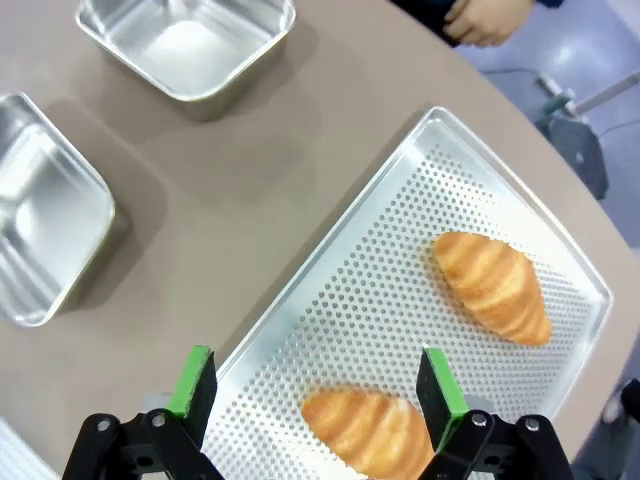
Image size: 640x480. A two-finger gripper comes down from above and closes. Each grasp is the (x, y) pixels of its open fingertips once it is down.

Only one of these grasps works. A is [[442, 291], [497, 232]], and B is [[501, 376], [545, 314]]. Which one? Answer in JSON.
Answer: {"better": "A", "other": "slips"}

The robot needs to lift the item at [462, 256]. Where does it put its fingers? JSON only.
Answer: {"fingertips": [[450, 309], [503, 234]]}

